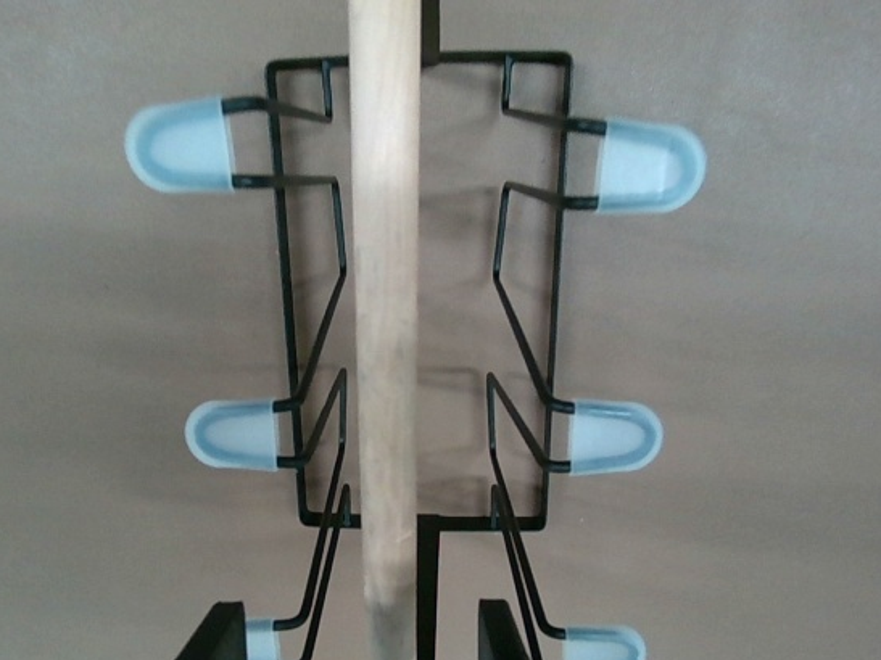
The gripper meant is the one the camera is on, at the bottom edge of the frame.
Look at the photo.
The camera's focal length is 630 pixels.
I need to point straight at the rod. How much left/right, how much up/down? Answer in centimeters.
0.7 centimeters to the right, 13.3 centimeters up
